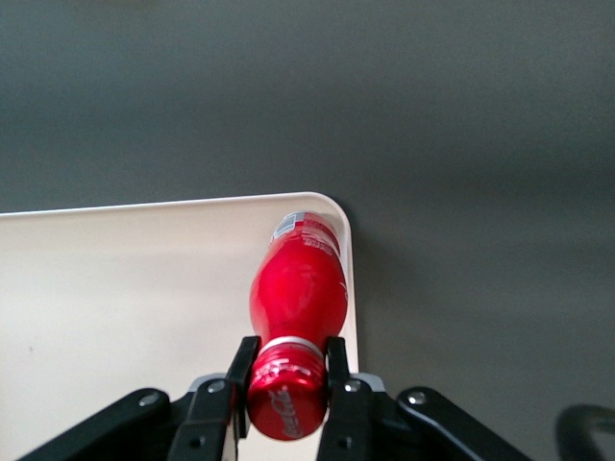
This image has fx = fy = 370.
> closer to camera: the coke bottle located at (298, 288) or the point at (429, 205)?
The coke bottle located at (298, 288) is closest.
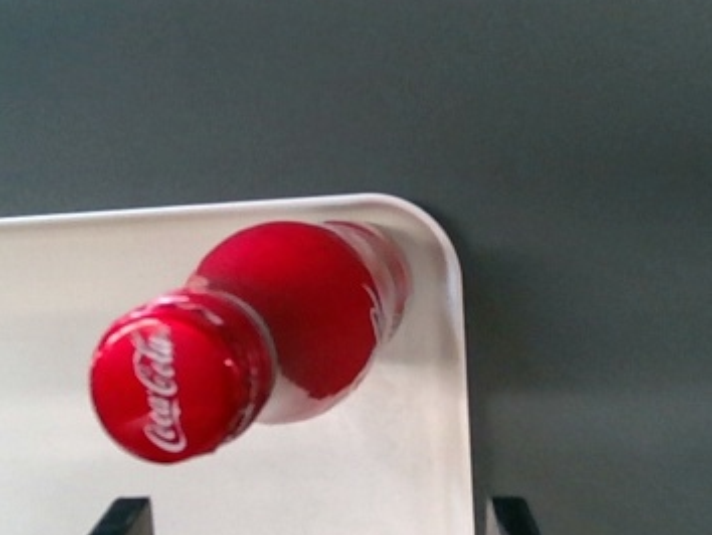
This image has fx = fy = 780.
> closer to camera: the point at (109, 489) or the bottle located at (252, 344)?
The bottle located at (252, 344) is closest.
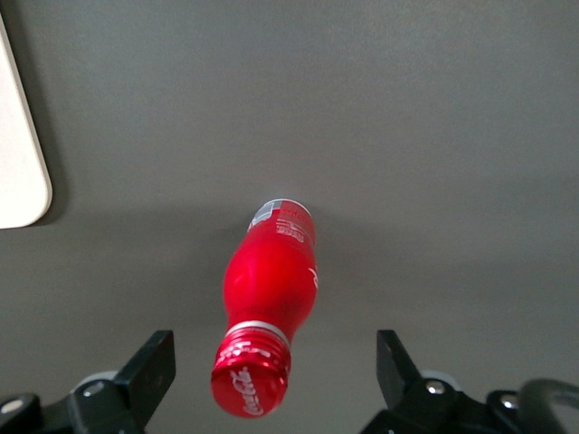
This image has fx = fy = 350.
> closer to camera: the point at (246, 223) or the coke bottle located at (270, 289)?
The coke bottle located at (270, 289) is closest.
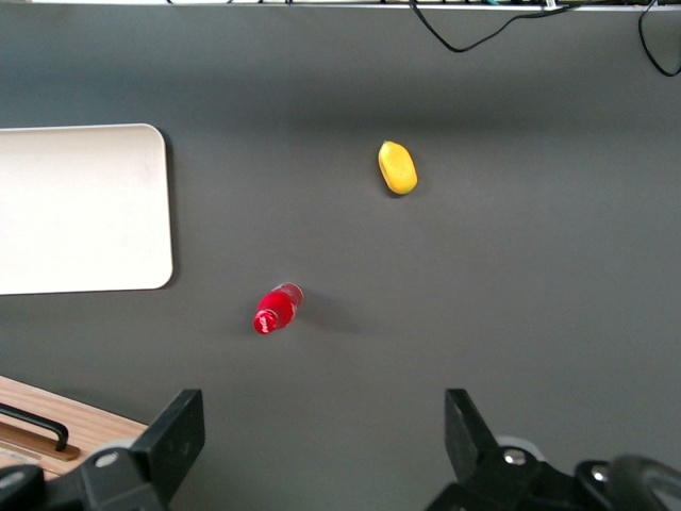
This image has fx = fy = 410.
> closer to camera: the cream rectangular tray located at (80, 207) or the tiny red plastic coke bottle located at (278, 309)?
The tiny red plastic coke bottle is closest.
